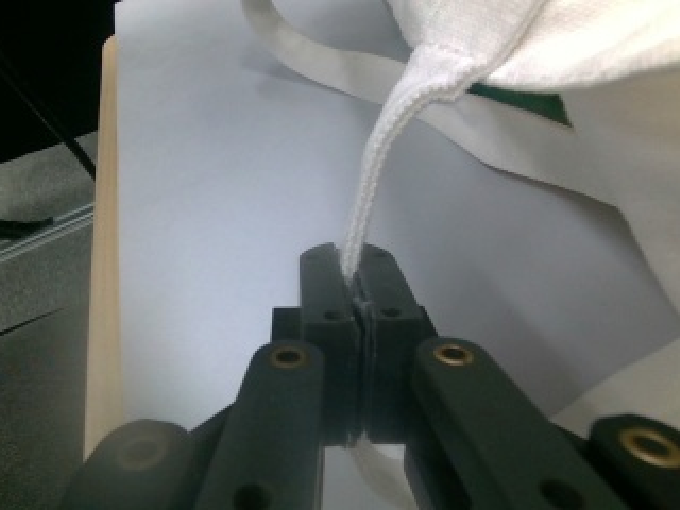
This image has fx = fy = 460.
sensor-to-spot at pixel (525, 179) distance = 0.186 m
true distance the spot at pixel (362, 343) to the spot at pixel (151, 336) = 0.118 m
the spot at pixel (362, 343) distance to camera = 0.084 m
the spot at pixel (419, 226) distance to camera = 0.181 m
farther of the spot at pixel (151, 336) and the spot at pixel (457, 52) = the spot at pixel (151, 336)
